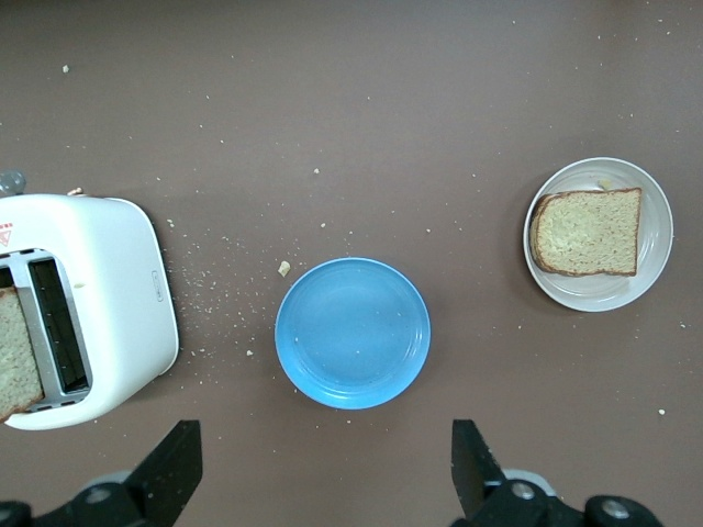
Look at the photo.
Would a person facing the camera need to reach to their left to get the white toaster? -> no
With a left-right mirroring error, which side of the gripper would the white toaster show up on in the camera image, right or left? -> right
